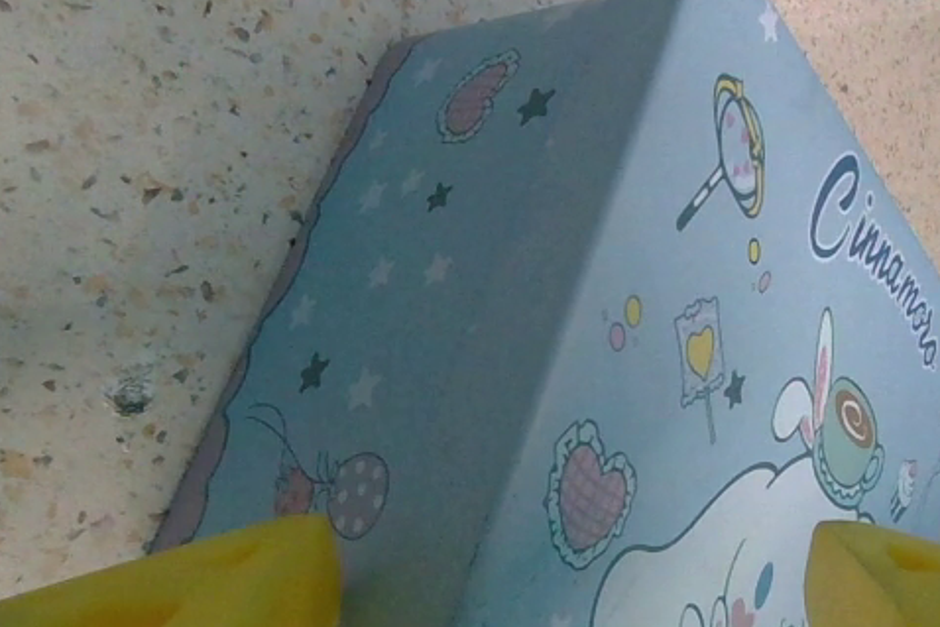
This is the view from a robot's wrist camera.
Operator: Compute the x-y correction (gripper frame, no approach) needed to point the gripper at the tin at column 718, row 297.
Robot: right 2.1cm, up 1.9cm
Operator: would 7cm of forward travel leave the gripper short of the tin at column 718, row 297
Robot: nope
